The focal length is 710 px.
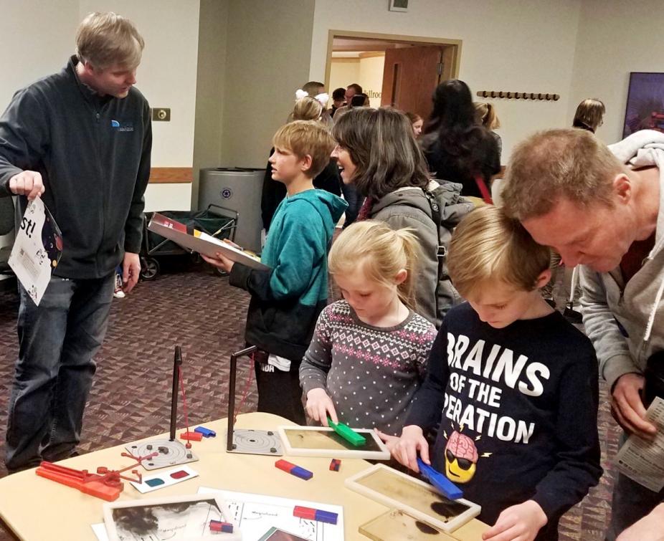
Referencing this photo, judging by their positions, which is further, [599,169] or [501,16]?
[501,16]

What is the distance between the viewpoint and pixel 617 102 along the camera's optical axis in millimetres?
6867

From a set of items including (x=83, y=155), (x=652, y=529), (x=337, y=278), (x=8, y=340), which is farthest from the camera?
(x=8, y=340)

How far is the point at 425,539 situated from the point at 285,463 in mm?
350

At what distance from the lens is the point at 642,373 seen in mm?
1437

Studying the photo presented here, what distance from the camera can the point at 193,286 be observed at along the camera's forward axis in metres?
5.48

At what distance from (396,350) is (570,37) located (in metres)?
6.40

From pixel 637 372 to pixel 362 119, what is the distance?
1.08 metres

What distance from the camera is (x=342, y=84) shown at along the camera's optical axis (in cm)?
1302

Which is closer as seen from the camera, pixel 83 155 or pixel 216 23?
pixel 83 155

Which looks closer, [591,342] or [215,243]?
[591,342]

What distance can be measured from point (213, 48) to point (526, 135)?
20.1 ft

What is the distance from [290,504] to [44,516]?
1.39 feet

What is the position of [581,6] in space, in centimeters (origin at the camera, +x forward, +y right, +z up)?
(713, 249, 264)

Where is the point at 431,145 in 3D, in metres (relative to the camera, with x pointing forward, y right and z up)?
(2.96, 0.41, 0.52)

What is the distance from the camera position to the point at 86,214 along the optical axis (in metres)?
2.23

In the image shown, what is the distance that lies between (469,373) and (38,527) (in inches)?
33.3

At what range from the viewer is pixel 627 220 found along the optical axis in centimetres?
122

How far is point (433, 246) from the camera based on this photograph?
6.76 feet

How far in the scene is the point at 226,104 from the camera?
23.5 feet

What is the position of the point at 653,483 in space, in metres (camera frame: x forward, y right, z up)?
(1.40, 0.63, -0.42)

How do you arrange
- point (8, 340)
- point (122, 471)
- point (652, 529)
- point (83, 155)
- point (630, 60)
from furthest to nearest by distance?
1. point (630, 60)
2. point (8, 340)
3. point (83, 155)
4. point (122, 471)
5. point (652, 529)

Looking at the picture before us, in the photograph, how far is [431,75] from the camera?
7043mm
